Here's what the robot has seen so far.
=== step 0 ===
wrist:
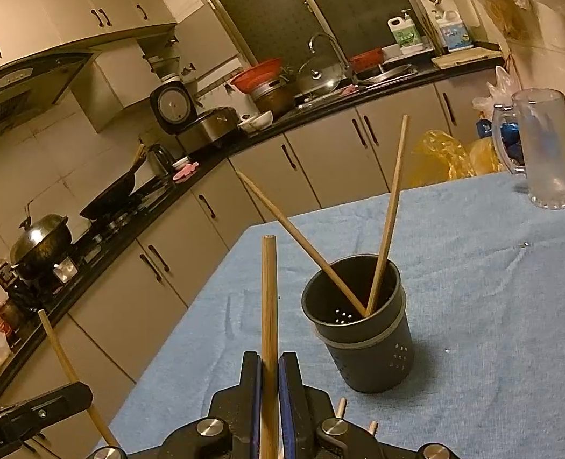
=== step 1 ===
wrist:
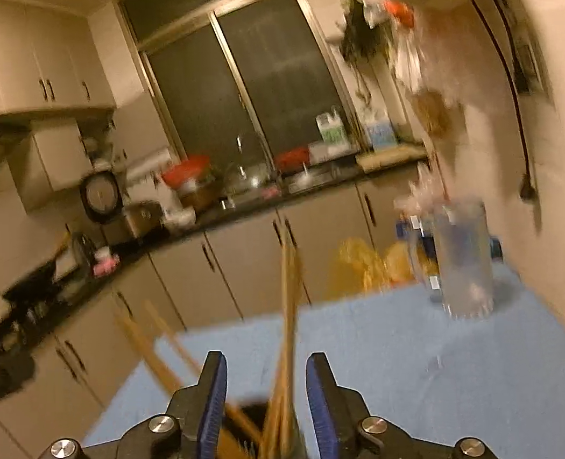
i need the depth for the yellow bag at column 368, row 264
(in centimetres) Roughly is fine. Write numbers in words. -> Seventy-four centimetres
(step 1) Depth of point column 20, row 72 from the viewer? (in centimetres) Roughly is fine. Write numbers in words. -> One hundred thirteen centimetres
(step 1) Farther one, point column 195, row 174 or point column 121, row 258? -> Point column 195, row 174
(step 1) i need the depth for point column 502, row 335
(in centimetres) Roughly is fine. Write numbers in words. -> Thirty-four centimetres
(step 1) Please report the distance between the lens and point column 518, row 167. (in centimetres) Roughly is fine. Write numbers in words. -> Fifty-five centimetres
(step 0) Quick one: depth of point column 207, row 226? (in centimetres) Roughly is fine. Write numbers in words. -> One hundred forty-seven centimetres
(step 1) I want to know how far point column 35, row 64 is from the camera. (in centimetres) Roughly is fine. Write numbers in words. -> One hundred twenty-four centimetres
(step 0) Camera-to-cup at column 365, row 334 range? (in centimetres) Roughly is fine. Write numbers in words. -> Twenty-two centimetres
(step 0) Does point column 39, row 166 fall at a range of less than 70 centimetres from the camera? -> Nope
